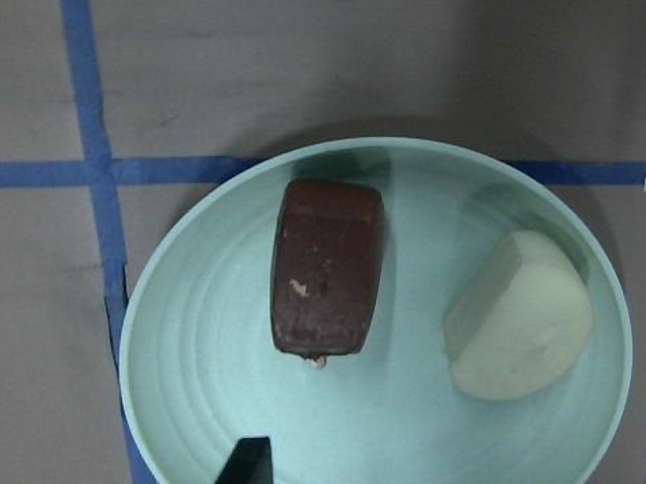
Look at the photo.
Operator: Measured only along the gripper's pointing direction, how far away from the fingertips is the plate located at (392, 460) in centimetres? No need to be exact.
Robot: 12 cm
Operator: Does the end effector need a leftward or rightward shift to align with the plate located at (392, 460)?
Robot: Left
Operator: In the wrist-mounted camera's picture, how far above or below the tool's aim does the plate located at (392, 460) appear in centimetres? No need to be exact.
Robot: 6 cm down
